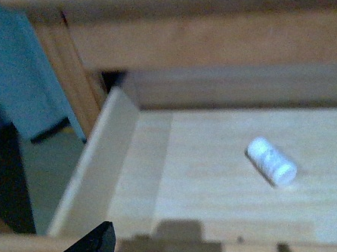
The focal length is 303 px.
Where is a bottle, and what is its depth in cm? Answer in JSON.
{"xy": [272, 161], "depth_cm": 33.5}
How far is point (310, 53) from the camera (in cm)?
28.5
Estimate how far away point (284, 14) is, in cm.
25.9
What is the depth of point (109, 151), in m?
0.33
